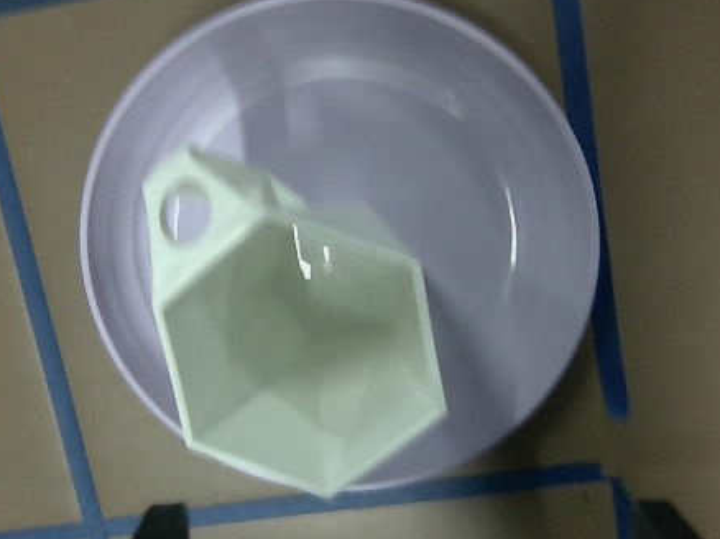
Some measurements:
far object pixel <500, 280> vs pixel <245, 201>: Pixel <500, 280>.
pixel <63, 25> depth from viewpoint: 303 millimeters.
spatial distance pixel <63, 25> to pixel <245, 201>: 133 millimeters.
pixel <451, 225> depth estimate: 307 millimeters.
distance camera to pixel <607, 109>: 294 millimeters.
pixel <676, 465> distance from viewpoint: 328 millimeters.
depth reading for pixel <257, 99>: 299 millimeters.
